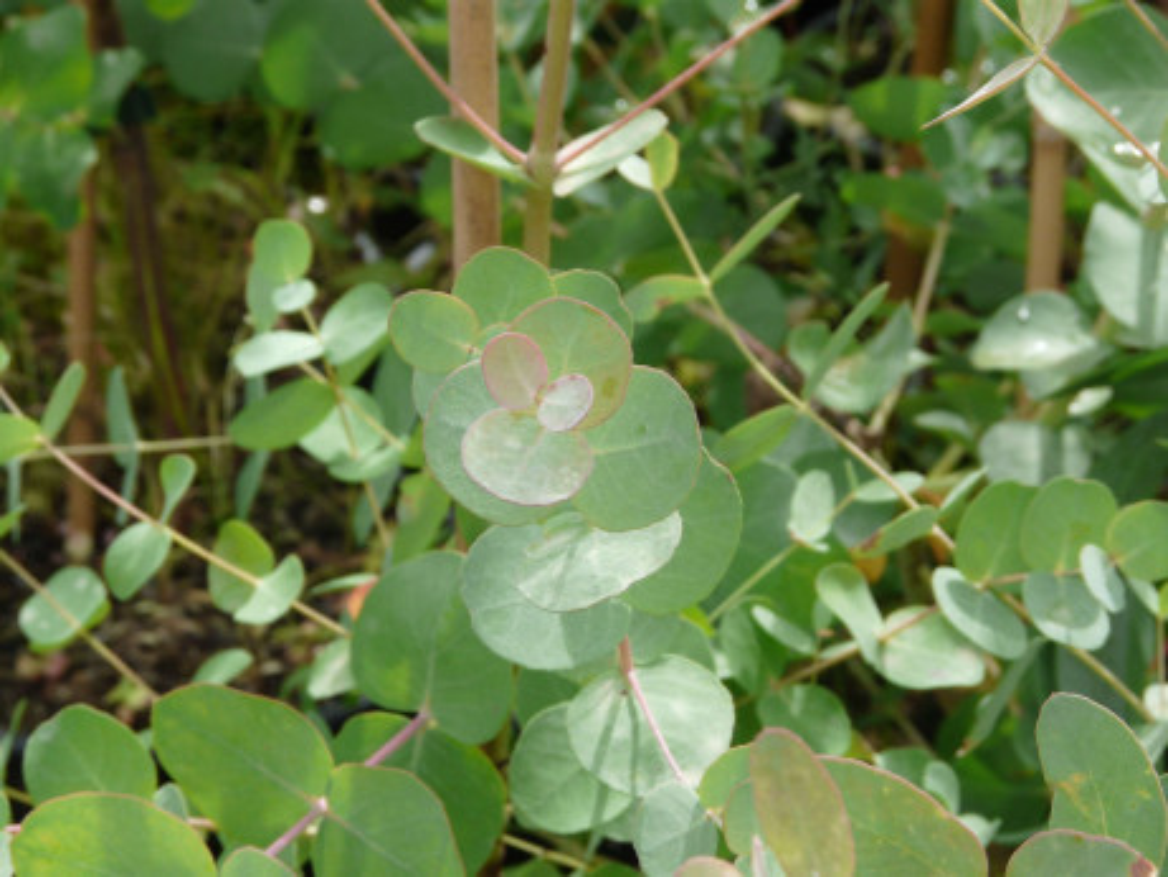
the pink-tinged leaf at pixel x=525, y=460 actual length: 28mm
the wooden stake at pixel x=1047, y=206 grip opening: 10mm
foreground pick, the reddish stem at pixel x=647, y=710 vs the brown stake at pixel x=87, y=358: the reddish stem
